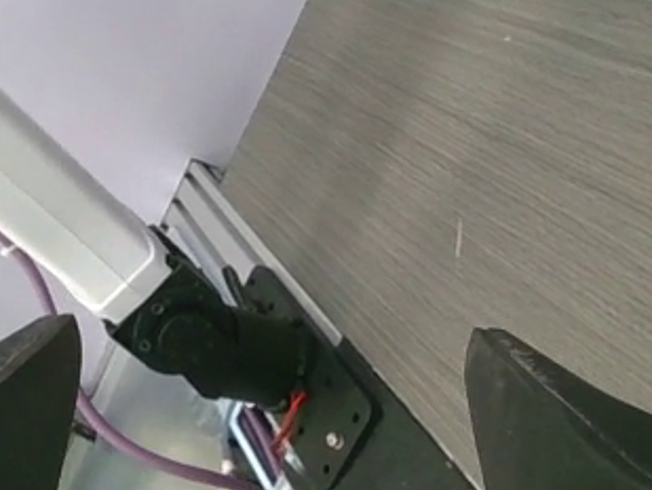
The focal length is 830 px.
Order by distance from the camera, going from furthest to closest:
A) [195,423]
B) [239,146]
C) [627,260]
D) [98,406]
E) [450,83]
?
[98,406], [239,146], [195,423], [450,83], [627,260]

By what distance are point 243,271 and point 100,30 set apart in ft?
0.83

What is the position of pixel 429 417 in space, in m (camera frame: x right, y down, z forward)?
(0.059, 0.098, 0.477)

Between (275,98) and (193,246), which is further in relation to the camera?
(193,246)

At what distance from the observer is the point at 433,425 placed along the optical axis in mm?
471

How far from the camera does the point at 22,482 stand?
0.12 meters

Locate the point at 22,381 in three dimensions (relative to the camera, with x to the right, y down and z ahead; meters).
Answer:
(-0.044, 0.019, 0.116)

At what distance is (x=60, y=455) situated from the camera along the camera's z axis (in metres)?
0.14

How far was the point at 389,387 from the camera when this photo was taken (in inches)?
20.11

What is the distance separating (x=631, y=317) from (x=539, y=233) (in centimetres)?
7.6

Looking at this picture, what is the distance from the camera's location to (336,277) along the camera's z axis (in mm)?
585

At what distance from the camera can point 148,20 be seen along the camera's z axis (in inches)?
29.02

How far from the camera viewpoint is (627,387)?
1.251 ft

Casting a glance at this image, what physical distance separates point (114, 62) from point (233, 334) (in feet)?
1.11

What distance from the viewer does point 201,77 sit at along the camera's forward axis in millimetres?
781

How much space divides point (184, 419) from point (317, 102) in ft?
0.95

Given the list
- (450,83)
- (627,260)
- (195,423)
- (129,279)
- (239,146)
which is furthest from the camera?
(239,146)

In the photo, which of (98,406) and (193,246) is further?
(98,406)

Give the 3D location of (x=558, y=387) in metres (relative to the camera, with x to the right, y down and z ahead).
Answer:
(0.030, 0.019, 0.110)

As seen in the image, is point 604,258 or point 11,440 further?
point 604,258

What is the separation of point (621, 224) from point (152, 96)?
493mm

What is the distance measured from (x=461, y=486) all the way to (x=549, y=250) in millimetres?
134

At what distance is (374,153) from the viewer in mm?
586
